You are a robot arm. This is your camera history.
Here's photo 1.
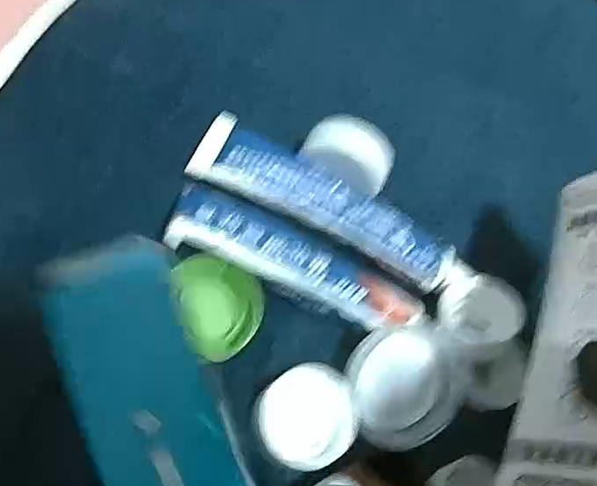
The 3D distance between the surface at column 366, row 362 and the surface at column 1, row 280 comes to 11 cm.
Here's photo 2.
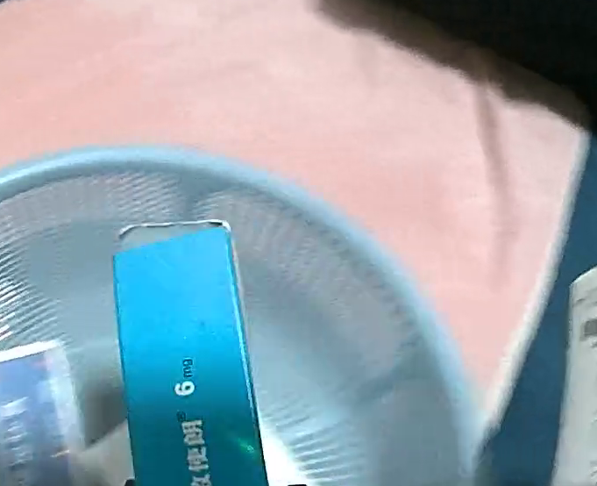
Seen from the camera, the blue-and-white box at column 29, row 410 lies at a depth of 18 cm.
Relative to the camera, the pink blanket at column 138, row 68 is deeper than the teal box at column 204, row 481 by 26 cm.
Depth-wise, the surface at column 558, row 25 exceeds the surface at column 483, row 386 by 10 cm.
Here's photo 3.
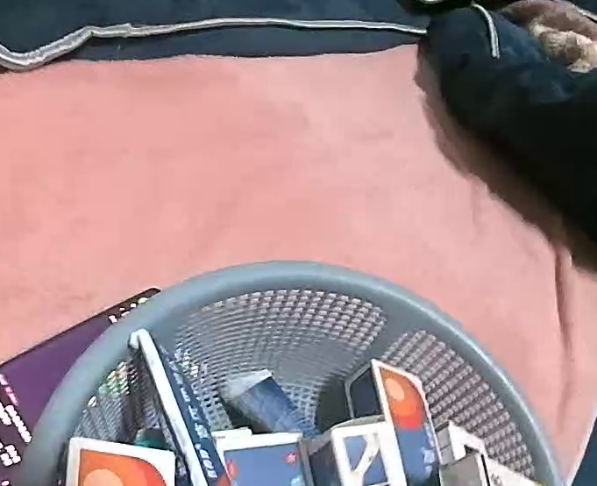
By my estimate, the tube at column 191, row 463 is 16 cm from the camera.
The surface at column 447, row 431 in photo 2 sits 19 cm from the camera.
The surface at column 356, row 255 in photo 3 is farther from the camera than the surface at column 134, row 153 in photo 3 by 5 cm.
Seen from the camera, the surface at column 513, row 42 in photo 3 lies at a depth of 56 cm.
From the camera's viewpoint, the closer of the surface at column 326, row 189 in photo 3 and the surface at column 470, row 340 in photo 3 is the surface at column 470, row 340 in photo 3.
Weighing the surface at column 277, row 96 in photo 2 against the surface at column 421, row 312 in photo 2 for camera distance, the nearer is the surface at column 421, row 312 in photo 2.
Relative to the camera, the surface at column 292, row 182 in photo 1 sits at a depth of 17 cm.
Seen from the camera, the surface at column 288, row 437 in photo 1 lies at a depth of 14 cm.
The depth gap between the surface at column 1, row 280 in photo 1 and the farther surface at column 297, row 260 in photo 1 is 3 cm.
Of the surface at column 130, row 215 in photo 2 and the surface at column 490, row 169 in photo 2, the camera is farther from the surface at column 490, row 169 in photo 2.
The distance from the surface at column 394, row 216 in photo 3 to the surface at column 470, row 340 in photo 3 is 18 cm.
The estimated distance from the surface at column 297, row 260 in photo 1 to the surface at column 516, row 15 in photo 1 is 24 cm.
